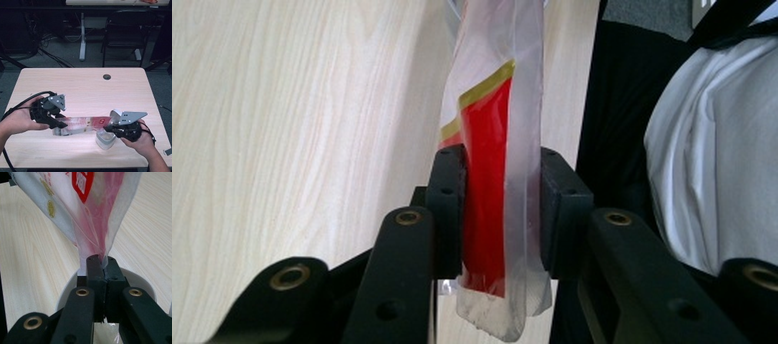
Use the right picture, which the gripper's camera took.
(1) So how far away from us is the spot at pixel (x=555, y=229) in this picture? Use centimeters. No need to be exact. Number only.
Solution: 8
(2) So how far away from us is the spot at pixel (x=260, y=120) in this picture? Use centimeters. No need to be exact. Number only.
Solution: 32
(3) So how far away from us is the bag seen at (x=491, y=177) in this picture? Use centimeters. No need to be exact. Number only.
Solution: 9
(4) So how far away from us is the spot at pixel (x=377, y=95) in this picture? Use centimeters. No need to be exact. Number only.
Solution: 33
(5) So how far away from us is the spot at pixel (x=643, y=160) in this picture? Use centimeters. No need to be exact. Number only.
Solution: 37
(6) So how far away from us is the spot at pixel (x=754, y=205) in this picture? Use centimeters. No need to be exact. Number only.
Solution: 27
